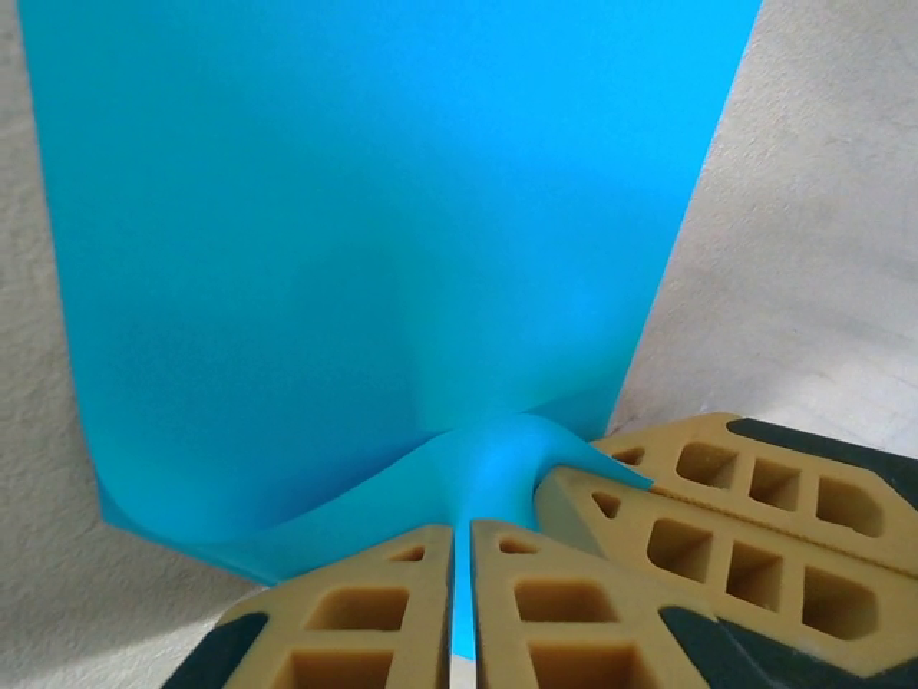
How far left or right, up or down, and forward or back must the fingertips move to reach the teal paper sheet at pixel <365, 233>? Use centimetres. left by 1 centimeter; up by 5 centimeters; forward by 0 centimeters
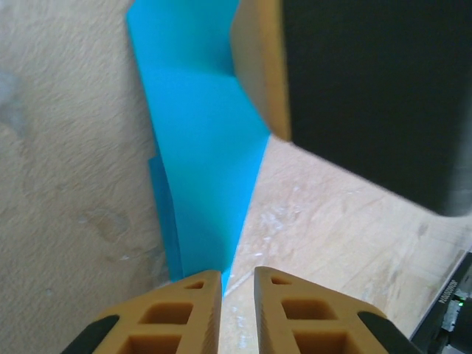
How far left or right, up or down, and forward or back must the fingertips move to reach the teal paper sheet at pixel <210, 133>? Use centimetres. left by 1 centimeter; up by 4 centimeters; forward by 2 centimeters
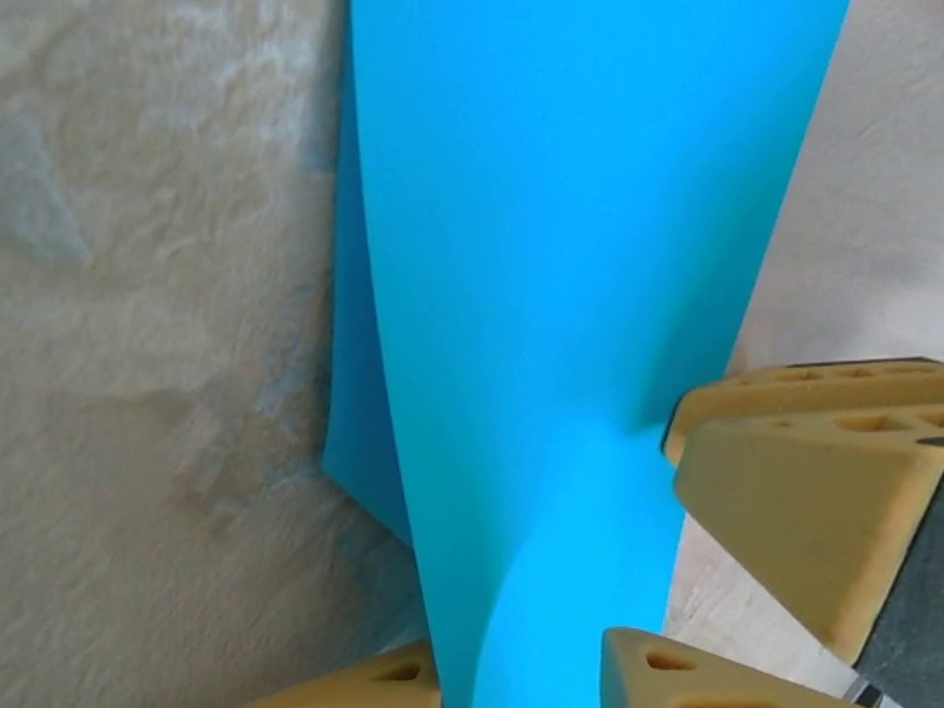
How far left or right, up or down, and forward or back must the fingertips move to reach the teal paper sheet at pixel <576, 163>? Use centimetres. right by 1 centimeter; up by 6 centimeters; forward by 3 centimeters
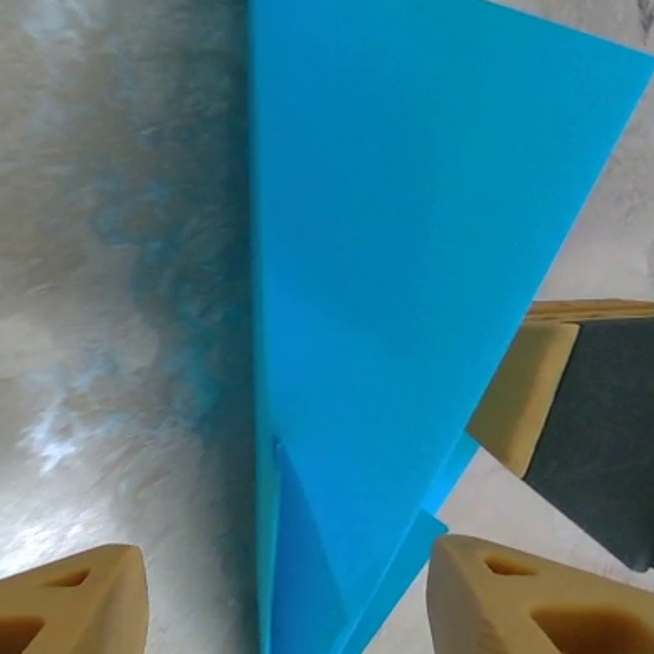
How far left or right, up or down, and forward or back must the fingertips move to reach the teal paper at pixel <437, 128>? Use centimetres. right by 2 centimeters; up by 5 centimeters; forward by 4 centimeters
